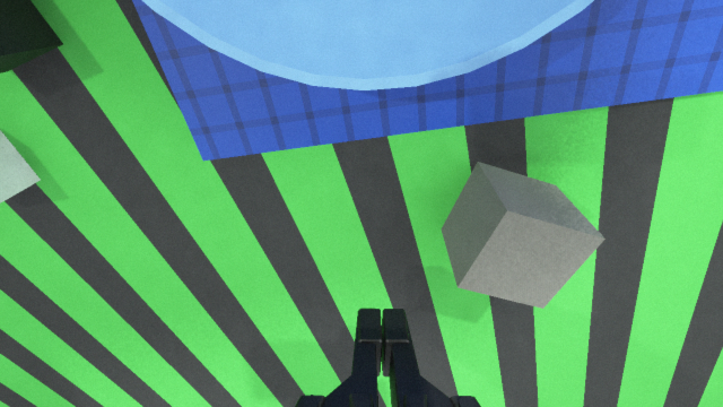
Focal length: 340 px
Taking the cube at pixel (515,236) as the reference, point (641,259) is farther away by 5.4 cm.
Taking point (423,3) as the reference, point (119,294) is farther away by 10.3 cm.
Taking point (376,291) as the reference, point (533,398) is farther away by 5.6 cm.
Point (119,294) lies at a distance from the cube at pixel (515,236) of about 22.1 cm.
From point (415,346) to point (376,288) it is 5.9 cm.
Point (415,346) is at a depth of 22.2 cm.
From the lens, point (376,288) is about 19.4 cm away.
The straight-line distance between point (641,259) and point (423,3) is 17.4 cm.
